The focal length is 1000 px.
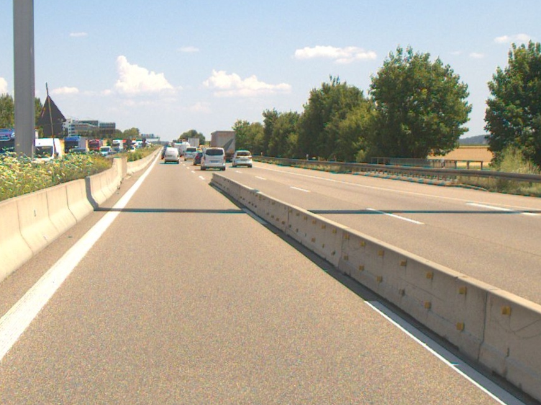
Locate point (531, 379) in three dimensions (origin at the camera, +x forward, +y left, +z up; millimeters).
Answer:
(6749, -1692, -1096)

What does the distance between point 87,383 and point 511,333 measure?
298 centimetres

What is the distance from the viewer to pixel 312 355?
7767 millimetres

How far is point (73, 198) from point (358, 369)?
15626mm

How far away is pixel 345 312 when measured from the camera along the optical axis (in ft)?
32.5

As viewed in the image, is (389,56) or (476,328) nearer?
(476,328)

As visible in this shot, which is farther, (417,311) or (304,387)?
(417,311)

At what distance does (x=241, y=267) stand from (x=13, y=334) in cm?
557

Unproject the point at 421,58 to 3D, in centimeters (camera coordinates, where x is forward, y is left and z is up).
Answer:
(7773, -1153, 1056)

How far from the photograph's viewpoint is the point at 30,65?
1029 inches

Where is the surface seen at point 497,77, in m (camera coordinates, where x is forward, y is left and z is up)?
(70.52, -15.62, 8.27)

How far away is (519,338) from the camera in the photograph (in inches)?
280

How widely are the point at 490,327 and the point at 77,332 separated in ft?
11.1

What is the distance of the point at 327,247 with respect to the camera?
15.1 m

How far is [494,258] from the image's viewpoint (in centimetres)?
1538

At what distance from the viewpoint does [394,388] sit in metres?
6.75

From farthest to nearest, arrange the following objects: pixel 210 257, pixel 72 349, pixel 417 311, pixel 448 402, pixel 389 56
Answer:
pixel 389 56
pixel 210 257
pixel 417 311
pixel 72 349
pixel 448 402

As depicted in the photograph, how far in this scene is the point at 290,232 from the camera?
1920 cm

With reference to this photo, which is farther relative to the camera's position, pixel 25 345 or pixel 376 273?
pixel 376 273

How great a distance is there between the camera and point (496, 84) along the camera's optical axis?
7176 cm

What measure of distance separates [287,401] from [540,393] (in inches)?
64.1

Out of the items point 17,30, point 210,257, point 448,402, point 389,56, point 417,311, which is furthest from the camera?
point 389,56

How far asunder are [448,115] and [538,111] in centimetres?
774
